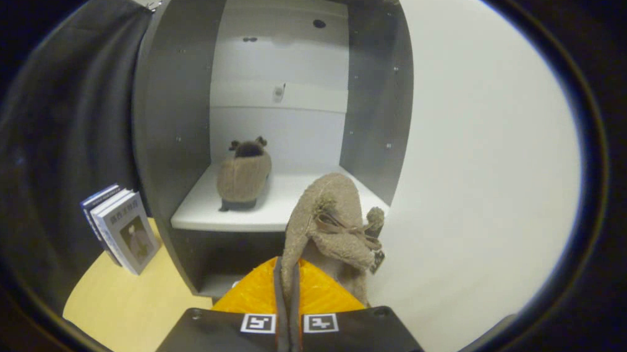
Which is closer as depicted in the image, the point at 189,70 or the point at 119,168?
the point at 189,70

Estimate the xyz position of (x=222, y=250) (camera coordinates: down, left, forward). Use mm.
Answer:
(194, 201, 396)

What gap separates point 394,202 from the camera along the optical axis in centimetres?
30.1

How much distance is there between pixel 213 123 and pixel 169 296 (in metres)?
0.513

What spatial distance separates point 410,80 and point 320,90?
0.869 ft

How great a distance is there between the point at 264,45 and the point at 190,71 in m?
0.243

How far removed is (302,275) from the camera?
113 mm

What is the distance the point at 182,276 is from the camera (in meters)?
0.236

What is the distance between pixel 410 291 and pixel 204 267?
37.7 centimetres

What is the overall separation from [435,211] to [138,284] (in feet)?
2.162

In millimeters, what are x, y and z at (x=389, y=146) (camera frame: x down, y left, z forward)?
(-60, -137, 344)

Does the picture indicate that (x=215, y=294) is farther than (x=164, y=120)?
Yes

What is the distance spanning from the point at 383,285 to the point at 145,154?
412 millimetres

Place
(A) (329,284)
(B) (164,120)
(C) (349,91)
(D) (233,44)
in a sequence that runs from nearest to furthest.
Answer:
(A) (329,284), (B) (164,120), (D) (233,44), (C) (349,91)

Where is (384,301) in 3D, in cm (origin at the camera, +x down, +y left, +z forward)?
(25.2, -13.6, 28.0)

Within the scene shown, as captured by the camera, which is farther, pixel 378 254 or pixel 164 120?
pixel 378 254

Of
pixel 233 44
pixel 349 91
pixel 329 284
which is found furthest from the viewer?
pixel 349 91

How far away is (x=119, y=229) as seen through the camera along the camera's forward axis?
0.284 m

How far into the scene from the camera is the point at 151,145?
165mm

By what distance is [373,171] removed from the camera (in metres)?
0.398

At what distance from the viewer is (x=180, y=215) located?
0.221 meters

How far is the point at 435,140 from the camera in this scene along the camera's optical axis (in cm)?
22.0

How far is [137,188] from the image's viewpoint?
61.8 cm
